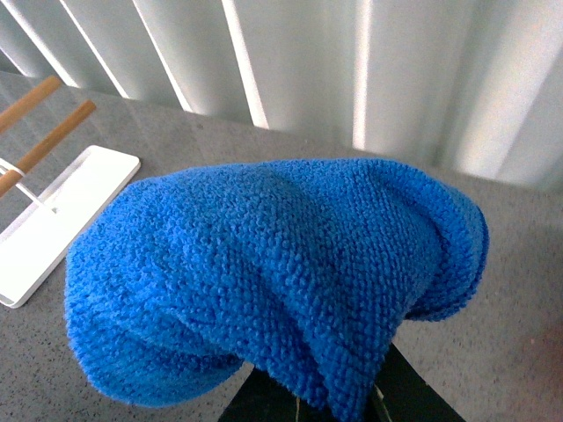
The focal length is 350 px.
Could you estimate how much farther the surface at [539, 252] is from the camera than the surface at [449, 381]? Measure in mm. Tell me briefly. 55 millimetres.
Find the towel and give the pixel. [272, 281]
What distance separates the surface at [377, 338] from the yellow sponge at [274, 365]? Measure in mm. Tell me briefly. I can't tell, because I don't see any yellow sponge.
